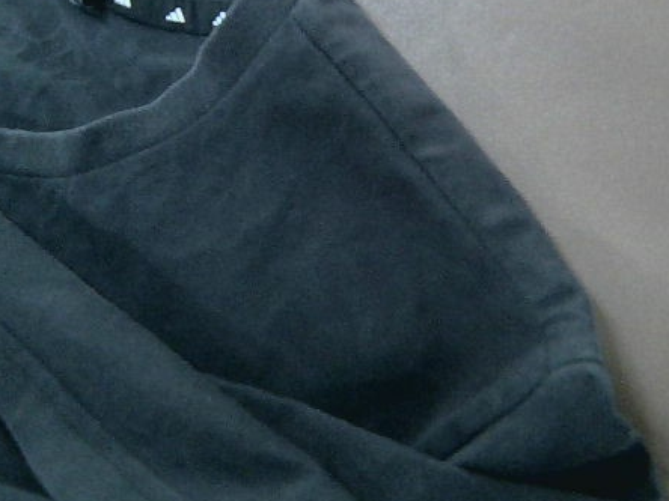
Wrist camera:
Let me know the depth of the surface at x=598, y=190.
approximately 167 millimeters
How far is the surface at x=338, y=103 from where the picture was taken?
approximately 190 millimeters
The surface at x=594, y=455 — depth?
approximately 152 millimeters
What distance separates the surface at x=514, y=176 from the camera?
approximately 176 millimeters
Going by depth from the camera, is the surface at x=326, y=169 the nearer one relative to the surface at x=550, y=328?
no
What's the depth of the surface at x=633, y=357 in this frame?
approximately 160 millimeters
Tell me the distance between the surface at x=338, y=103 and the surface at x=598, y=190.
approximately 72 millimeters
